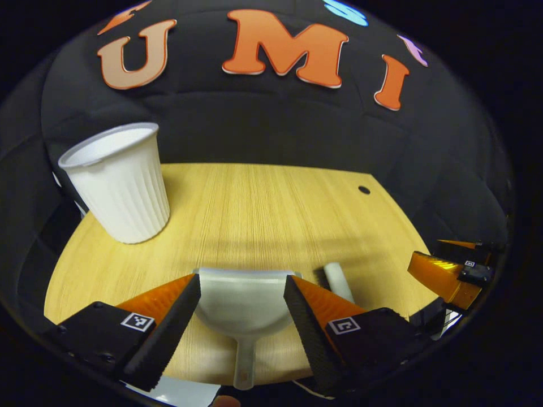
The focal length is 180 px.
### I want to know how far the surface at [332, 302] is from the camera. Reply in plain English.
The distance from the camera to the surface at [332, 302] is 8.9 centimeters.

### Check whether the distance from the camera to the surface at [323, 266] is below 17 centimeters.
no

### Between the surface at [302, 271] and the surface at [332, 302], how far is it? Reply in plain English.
The surface at [332, 302] and the surface at [302, 271] are 14.5 centimeters apart.

